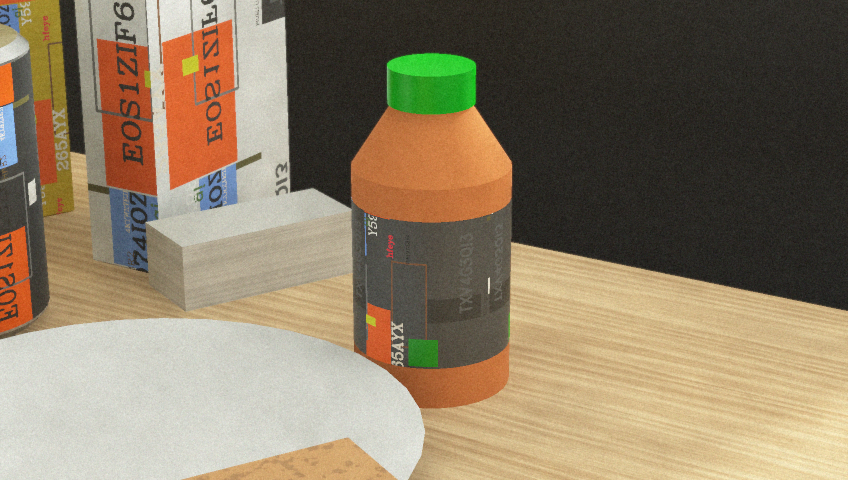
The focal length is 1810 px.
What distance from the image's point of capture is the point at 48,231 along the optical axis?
79.0cm

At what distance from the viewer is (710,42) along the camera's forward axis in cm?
92.8

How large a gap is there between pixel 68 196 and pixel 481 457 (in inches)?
11.74

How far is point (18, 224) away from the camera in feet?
2.194

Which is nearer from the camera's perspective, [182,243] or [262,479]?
[262,479]

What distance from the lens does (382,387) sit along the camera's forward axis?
1.991ft

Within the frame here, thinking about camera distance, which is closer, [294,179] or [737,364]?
[737,364]

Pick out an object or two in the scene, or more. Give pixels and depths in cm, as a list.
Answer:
- block [249,248]: 71.2 cm

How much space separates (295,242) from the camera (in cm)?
72.3

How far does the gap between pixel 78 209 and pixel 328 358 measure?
23.0 cm

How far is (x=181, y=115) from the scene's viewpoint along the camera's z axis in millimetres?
730

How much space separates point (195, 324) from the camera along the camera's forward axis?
657 millimetres

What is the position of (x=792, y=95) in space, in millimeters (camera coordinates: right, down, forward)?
(186, -73, 914)

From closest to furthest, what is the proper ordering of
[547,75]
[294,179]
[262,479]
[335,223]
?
[262,479], [335,223], [547,75], [294,179]

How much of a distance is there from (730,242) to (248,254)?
0.337m

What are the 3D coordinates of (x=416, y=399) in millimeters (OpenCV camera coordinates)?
(-3, 55, 622)

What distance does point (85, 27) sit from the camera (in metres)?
0.719

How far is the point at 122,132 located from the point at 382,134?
0.523 ft
